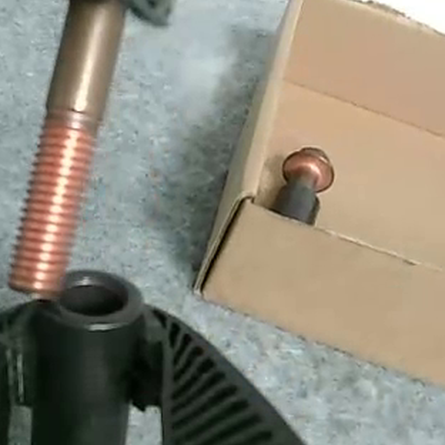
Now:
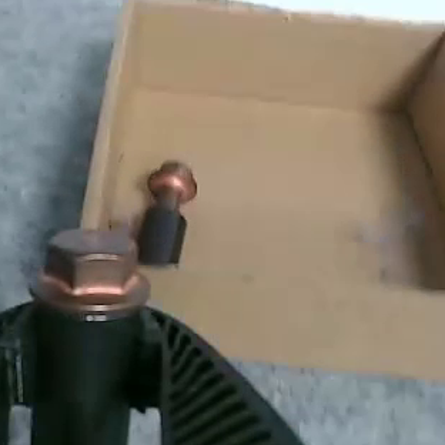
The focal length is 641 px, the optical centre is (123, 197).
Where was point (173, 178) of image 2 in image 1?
[310, 164]
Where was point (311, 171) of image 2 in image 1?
[442, 199]
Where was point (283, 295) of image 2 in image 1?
[436, 288]
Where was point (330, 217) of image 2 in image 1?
out of view
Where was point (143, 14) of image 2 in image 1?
[309, 3]
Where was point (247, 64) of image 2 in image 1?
[396, 80]
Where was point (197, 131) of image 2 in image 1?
[331, 132]
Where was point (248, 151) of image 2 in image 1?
[380, 164]
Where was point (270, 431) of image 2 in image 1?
on the gripper
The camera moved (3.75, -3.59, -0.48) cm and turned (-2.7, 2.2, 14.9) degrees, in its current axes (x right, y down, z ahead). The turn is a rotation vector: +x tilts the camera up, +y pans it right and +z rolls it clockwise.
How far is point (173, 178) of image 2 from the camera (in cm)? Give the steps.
In image 1: (310, 164)
Lens distortion: small
With the camera's turn undone = (310, 164) rotated by (2.7, -2.2, -14.9) degrees = (266, 91)
Disparity in x = 266 − 173 = 93 px
Pixels from centre = 266 − 123 = 143 px
Depth = (focal length × move right − pixels from centre × move ahead) / disparity = (641 × 3.75 − 143 × (-0.48)) / 93 = (2403.75 − (-68.64)) / 93 = 2472.39 / 93 = 26.6 cm
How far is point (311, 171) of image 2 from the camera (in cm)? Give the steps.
In image 1: (442, 199)
Lens distortion: small
With the camera's turn undone = (442, 199) rotated by (2.7, -2.2, -14.9) degrees = (399, 91)
Disparity in x = 399 − 311 = 88 px
Pixels from centre = 399 − 123 = 276 px
Depth = (focal length × move right − pixels from centre × move ahead) / disparity = (641 × 3.75 − 276 × (-0.48)) / 88 = (2403.75 − (-132.48)) / 88 = 2536.23 / 88 = 28.8 cm
